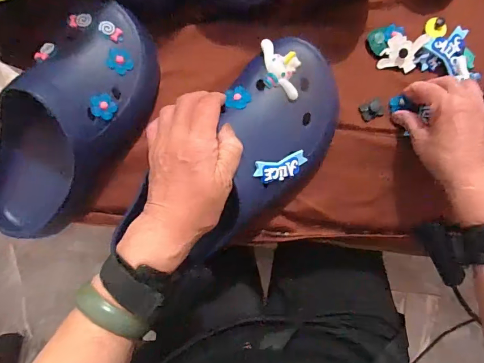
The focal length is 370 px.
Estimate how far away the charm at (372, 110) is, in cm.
42.2
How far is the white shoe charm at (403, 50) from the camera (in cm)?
42.2
